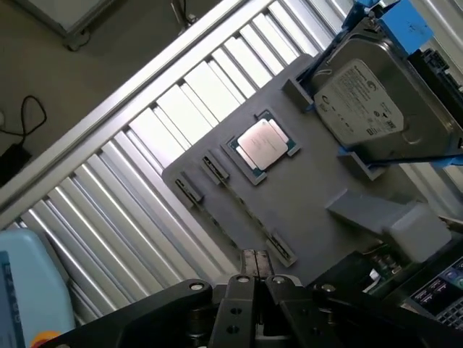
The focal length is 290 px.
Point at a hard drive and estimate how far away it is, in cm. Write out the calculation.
Position in the image: (386, 101)
Edges: (341, 38), (436, 158)
Apparent size = sqrt((436 - 341)^2 + (158 - 38)^2) = 153 px
Actual size ≈ 10.1 cm
Distance = focal length * actual size / apparent size = 290 * 10.1 / 153 = 19.1 cm
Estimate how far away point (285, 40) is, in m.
0.31
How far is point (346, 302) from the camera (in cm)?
9.3
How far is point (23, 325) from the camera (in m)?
0.29
